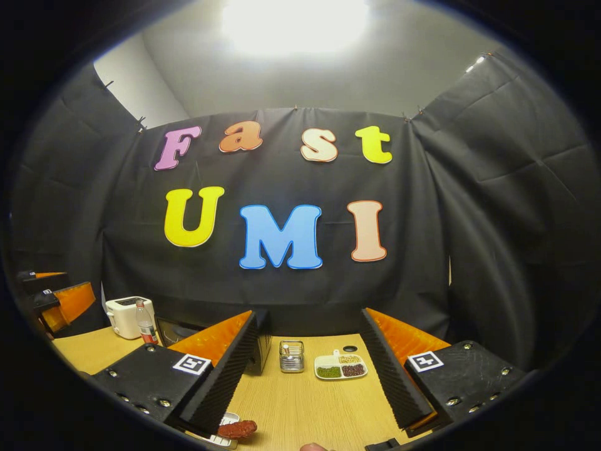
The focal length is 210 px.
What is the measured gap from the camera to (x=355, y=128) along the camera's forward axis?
3.299 feet

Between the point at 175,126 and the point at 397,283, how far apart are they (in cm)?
165.2

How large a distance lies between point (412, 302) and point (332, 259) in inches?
17.31

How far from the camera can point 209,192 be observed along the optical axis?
88.1cm

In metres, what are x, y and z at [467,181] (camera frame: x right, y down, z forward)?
(0.750, -0.233, 0.658)

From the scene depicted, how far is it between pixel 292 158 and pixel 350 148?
31.3 cm

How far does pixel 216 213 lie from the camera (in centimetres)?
86.0

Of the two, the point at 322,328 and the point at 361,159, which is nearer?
the point at 322,328

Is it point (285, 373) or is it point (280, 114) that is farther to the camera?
point (280, 114)

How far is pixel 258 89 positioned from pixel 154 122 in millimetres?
1232

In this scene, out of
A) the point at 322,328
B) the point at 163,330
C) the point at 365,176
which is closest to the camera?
the point at 163,330

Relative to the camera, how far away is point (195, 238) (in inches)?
32.62

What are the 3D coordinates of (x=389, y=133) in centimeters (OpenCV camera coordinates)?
(52.1, -62.4, 100.1)

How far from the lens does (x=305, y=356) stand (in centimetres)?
56.0

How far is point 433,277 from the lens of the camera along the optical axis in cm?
74.7

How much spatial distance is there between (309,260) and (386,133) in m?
0.935

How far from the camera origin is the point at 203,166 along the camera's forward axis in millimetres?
915

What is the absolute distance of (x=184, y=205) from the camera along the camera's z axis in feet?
2.818

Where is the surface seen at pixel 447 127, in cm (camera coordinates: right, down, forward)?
(76.9, -59.8, 73.1)

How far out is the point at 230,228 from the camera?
0.847 metres

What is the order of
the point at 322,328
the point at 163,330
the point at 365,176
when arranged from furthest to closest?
1. the point at 365,176
2. the point at 322,328
3. the point at 163,330

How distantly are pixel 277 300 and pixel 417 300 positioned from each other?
625 millimetres

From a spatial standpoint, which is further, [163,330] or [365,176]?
[365,176]
